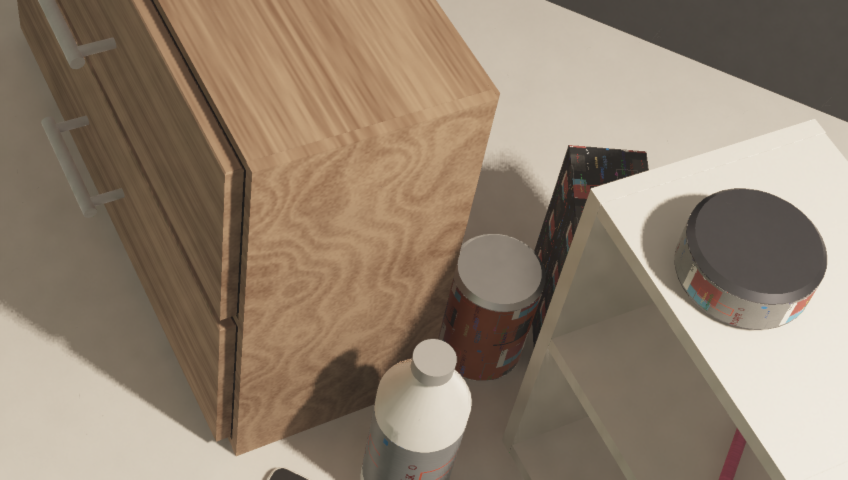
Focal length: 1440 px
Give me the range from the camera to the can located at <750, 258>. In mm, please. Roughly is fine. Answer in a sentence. Its depth is about 834 mm.
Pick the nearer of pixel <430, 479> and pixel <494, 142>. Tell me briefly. Going with pixel <430, 479>.
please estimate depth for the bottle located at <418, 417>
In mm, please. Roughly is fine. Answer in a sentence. Its depth is about 992 mm.
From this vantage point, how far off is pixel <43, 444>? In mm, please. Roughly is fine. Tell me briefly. 1094 mm.
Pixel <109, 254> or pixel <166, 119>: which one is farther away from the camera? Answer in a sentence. That would be pixel <109, 254>.
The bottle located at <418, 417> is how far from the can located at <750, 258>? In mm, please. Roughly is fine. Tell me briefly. roughly 274 mm
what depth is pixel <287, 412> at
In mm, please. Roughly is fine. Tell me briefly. 1093 mm or so.
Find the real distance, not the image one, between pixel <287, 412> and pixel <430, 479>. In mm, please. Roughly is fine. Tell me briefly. About 125 mm.
